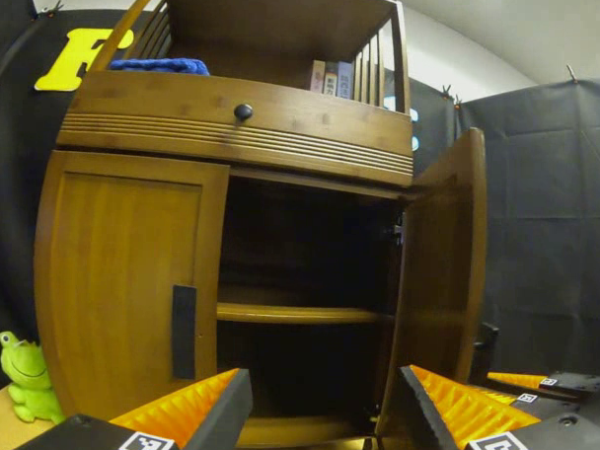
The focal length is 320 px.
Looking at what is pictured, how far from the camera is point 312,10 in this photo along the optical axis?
0.68 m

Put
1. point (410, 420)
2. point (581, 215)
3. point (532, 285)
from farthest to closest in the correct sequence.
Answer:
point (532, 285) → point (581, 215) → point (410, 420)

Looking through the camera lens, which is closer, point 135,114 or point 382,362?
point 135,114

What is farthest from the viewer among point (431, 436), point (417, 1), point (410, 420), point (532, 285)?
point (417, 1)

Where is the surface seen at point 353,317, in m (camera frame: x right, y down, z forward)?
(0.083, 0.164, 0.469)

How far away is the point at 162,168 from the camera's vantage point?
41.6cm

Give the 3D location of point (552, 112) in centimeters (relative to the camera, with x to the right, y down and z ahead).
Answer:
(107.6, -56.1, 95.8)

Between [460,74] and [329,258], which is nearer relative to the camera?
[329,258]

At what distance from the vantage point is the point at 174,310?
0.38 meters

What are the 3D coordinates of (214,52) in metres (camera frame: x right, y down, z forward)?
(-0.286, -0.624, 0.851)

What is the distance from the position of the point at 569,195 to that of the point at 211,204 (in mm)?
1239

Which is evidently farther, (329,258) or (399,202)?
(329,258)

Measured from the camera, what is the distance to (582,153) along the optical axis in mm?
838

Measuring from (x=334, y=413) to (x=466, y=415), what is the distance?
61.4cm

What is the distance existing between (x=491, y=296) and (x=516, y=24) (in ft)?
7.29

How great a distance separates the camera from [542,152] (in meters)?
1.00

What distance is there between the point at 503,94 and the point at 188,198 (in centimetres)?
151.7

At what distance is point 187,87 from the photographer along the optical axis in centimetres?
43.4

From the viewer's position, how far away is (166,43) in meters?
0.78

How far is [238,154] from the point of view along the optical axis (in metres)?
0.44

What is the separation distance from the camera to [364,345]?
60.6 cm

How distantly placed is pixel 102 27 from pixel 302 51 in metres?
0.78

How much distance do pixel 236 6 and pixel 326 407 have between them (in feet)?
3.87
